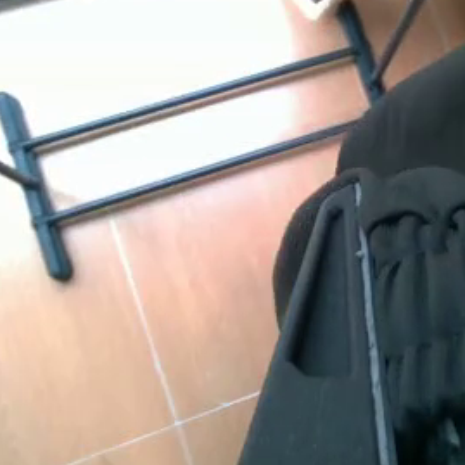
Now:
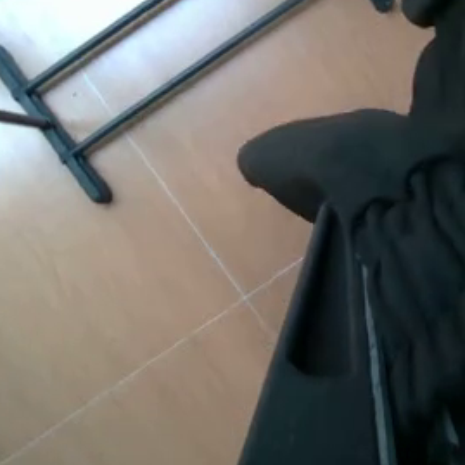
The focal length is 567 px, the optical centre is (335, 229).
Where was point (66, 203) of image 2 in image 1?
[20, 268]
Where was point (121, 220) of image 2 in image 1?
[73, 303]
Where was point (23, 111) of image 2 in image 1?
[12, 164]
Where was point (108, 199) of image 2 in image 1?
[66, 277]
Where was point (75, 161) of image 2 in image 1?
[46, 229]
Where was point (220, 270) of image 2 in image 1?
[161, 385]
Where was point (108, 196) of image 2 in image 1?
[67, 273]
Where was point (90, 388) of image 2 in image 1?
out of view
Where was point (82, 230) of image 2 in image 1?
[26, 302]
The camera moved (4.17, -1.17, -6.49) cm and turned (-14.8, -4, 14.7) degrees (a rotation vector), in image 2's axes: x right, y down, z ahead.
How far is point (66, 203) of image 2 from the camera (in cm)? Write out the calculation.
In image 1: (20, 268)
Lens distortion: small
Corrected for the turn = (20, 268) rotated by (14.8, 4, -14.7) degrees = (71, 195)
Shift in y = 195 − 203 = -8 px, too small to triangulate
Depth by eye ≈ 125.7 cm
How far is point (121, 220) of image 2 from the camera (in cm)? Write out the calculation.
In image 1: (73, 303)
Lens distortion: small
Corrected for the turn = (73, 303) rotated by (14.8, 4, -14.7) degrees = (130, 214)
Shift in x = 130 − 121 = 9 px, too small to triangulate
Depth by eye ≈ 126.5 cm
